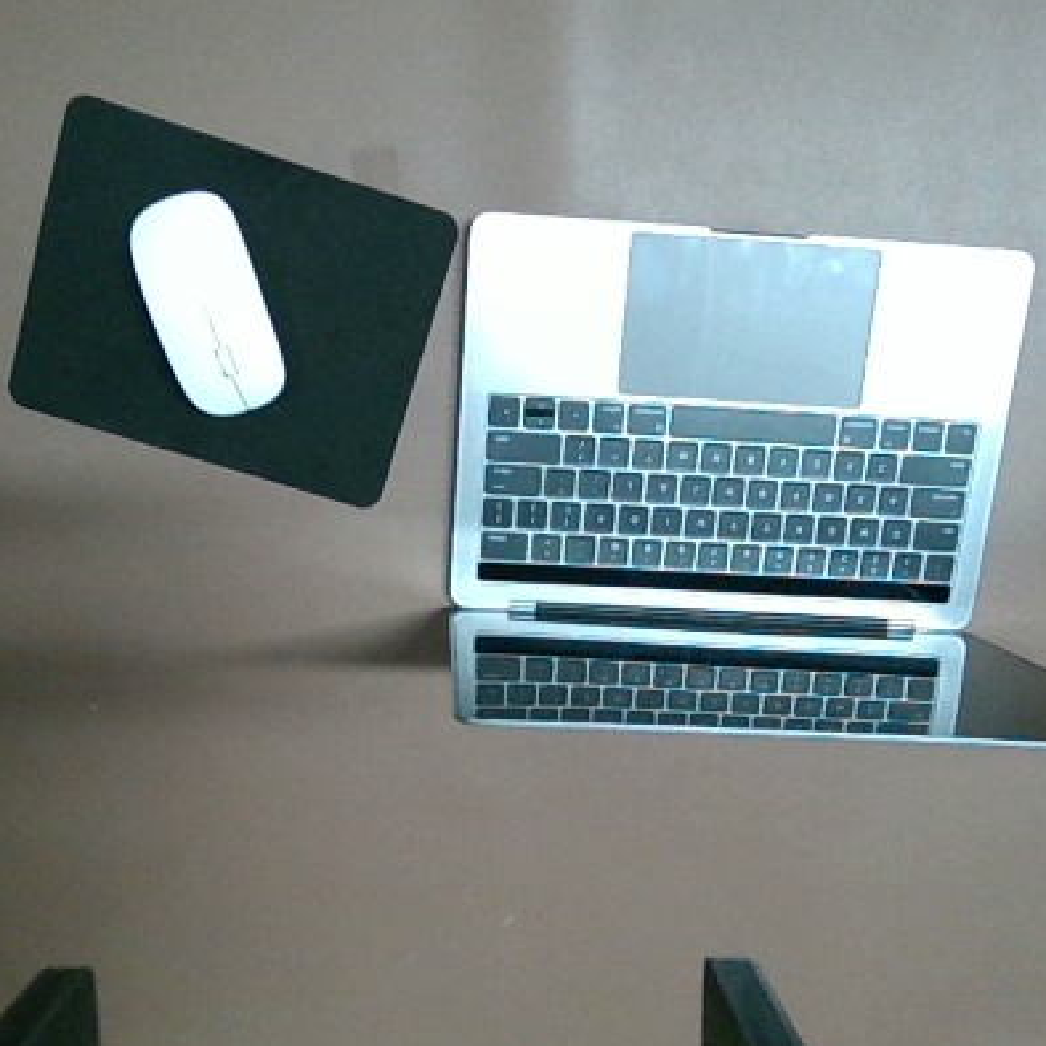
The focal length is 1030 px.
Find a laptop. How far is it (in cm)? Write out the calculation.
Pixel: (731, 439)
Edge pixels: (458, 465), (991, 501)
Apparent span = √((991 - 458)² + (501 - 465)²) = 534 px
True span ≈ 30.2 cm
Depth = focal length × true span / apparent span = 1030 × 30.2 / 534 = 58.3 cm
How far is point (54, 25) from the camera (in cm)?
50.5
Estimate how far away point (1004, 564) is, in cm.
59.3
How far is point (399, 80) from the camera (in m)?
0.517
